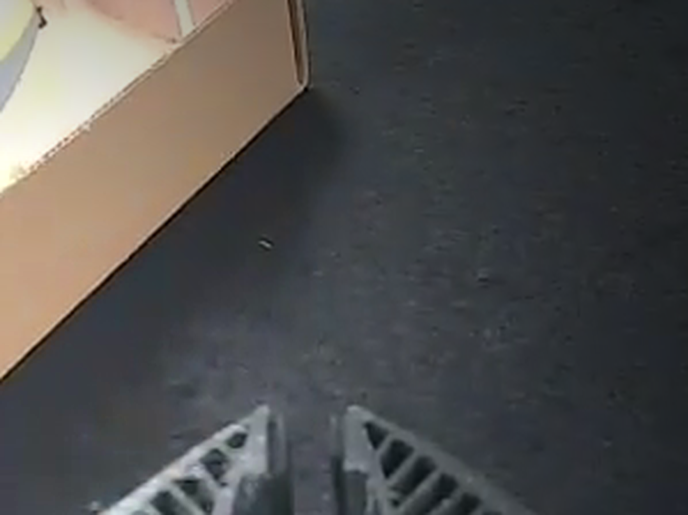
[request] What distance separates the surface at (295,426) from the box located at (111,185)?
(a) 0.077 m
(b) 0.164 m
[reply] a
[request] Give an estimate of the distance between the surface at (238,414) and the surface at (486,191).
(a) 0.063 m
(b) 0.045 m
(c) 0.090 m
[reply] c
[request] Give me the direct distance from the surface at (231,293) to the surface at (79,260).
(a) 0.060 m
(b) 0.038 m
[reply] b
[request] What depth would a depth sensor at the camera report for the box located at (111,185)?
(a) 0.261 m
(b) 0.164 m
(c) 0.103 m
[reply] a
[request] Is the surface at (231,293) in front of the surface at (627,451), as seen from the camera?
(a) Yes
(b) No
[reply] b
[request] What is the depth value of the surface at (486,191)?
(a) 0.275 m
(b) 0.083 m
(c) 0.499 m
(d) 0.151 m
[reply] a
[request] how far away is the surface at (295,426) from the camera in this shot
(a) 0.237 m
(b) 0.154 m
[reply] a
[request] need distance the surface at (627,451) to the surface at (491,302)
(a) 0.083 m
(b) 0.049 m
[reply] b
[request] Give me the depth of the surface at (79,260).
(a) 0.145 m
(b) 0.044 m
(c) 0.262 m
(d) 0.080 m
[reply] c
